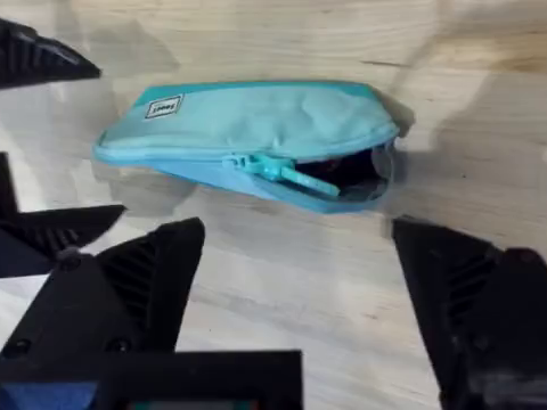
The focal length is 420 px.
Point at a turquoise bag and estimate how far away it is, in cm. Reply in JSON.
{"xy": [286, 141], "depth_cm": 26.2}
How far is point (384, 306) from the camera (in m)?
0.36
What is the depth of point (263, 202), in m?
0.37
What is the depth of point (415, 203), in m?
0.33
